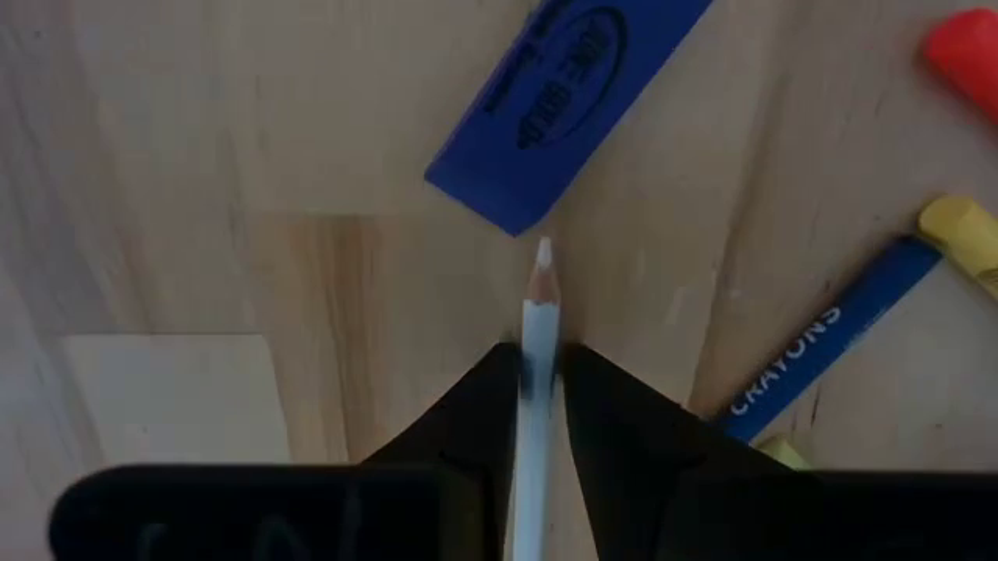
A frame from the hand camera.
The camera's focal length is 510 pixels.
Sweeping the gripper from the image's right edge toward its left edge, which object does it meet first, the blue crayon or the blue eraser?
the blue crayon
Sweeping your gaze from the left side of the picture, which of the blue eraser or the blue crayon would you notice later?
the blue crayon
